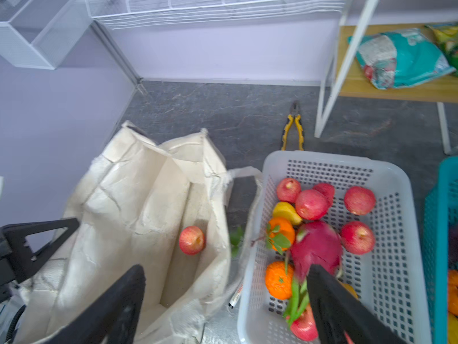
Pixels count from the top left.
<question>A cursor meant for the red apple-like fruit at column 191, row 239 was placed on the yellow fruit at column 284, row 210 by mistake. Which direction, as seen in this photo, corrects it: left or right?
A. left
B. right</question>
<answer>A</answer>
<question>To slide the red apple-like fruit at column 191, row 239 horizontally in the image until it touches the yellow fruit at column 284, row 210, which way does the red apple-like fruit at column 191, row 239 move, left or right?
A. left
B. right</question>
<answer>B</answer>
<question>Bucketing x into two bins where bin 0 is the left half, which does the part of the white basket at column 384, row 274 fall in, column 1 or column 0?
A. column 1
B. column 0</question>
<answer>A</answer>
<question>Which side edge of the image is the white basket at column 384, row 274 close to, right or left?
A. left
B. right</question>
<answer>B</answer>
